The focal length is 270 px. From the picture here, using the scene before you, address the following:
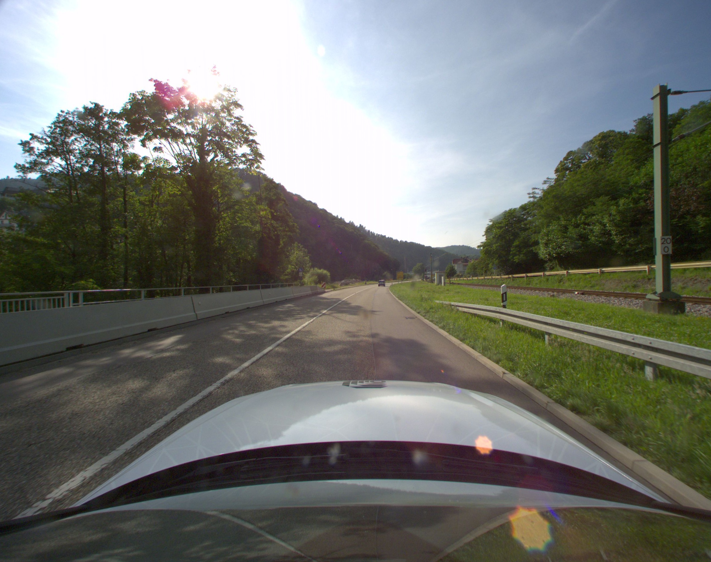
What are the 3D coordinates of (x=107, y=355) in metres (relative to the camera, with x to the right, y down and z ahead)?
(-5.42, 1.60, 5.70)

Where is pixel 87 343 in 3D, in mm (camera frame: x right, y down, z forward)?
(-6118, 1418, 5966)

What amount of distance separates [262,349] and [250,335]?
6.29 ft

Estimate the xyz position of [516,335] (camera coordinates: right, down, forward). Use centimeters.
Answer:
(337, 119, 575)

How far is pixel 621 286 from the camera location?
18.7m

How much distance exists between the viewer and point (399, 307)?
588 inches

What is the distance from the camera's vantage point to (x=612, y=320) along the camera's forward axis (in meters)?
7.76

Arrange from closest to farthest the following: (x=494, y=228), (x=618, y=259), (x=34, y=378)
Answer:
(x=34, y=378) → (x=618, y=259) → (x=494, y=228)

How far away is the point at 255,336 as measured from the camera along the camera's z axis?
299 inches

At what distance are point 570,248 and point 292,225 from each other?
96.3ft

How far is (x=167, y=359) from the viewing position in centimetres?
528

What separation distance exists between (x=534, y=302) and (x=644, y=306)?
3.44 metres

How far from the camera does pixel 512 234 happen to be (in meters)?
46.9

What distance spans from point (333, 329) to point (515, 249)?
4554cm

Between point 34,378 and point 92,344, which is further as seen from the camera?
point 92,344

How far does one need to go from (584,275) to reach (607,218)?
5.99 m

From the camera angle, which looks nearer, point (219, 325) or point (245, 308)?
point (219, 325)

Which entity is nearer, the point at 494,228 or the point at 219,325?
the point at 219,325

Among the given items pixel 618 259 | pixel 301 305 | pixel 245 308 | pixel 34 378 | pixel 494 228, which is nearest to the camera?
pixel 34 378

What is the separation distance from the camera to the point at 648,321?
7.50 meters

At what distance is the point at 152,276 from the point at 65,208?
5.98 meters

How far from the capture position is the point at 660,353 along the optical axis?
331 cm

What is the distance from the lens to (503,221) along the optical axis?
48190 mm
